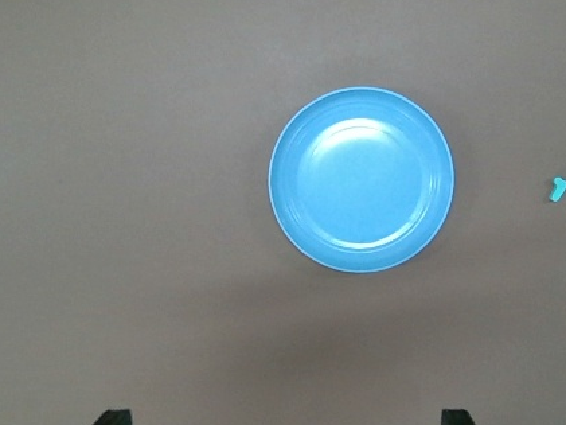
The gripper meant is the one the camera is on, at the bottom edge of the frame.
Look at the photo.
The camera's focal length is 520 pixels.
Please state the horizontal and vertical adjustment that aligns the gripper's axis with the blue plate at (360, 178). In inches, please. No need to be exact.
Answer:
2 inches right and 3 inches up
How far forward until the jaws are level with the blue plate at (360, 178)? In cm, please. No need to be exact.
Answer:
41 centimetres
